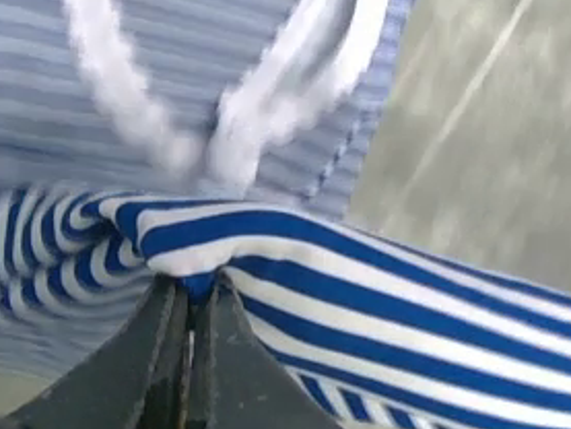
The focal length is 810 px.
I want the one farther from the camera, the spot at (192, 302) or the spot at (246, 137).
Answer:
The spot at (246, 137)
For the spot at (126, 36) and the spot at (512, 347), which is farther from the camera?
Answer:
The spot at (126, 36)
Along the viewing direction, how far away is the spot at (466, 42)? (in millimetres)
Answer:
378 mm
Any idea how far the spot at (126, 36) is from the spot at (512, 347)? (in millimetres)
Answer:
156 mm
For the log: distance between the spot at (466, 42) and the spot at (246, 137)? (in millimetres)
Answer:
137 mm
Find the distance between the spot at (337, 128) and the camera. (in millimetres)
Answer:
329 mm
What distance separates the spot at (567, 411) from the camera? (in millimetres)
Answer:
230 mm
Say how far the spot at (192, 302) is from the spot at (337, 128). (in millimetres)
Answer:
212 mm
